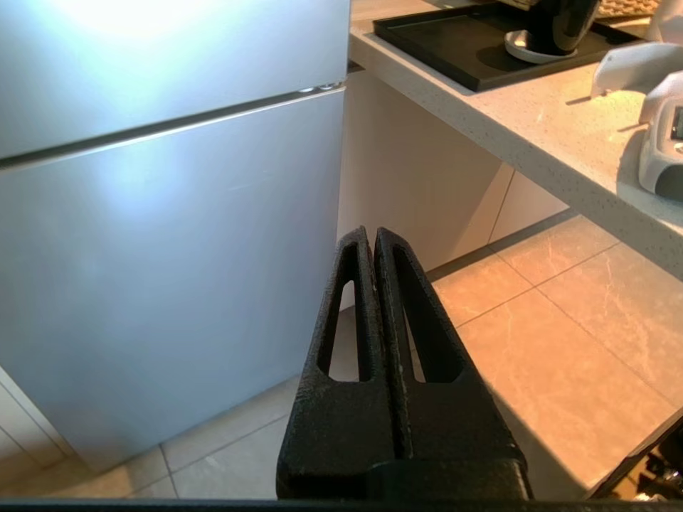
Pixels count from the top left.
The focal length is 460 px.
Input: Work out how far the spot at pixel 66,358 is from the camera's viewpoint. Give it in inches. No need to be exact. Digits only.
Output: 30
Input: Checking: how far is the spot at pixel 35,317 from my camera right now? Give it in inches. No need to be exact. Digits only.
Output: 27
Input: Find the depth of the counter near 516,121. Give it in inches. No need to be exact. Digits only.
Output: 21
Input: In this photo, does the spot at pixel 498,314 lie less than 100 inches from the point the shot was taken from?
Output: Yes.
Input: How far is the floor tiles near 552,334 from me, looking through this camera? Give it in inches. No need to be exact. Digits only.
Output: 55
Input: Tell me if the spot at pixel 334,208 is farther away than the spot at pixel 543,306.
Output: No.
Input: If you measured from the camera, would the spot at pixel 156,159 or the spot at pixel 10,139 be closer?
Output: spot at pixel 10,139
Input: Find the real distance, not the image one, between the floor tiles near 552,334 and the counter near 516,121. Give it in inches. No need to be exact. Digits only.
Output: 40
